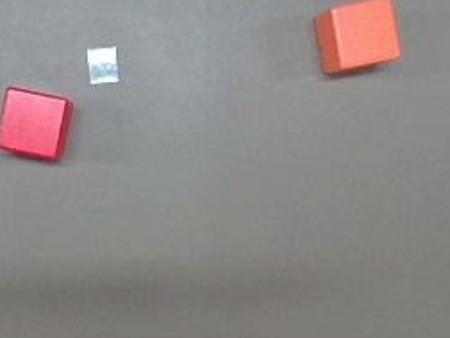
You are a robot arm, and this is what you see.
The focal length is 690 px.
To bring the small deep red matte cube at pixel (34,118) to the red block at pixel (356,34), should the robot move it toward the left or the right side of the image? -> right
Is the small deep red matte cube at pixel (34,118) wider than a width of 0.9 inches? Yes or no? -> Yes.
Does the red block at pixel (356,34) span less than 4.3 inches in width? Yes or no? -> Yes.
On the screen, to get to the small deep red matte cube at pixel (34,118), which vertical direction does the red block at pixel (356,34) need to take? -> down
